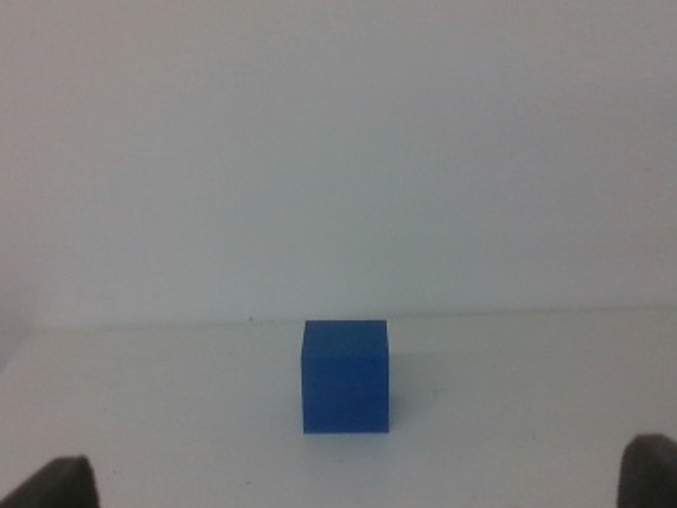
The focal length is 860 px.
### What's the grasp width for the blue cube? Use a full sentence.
Measured across, the blue cube comes to 4.9 centimetres.

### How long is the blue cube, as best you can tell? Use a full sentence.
The physical length of the blue cube comes to roughly 6.8 centimetres.

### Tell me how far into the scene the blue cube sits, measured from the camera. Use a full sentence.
The distance from the camera to the blue cube comes out to 48.1 centimetres.

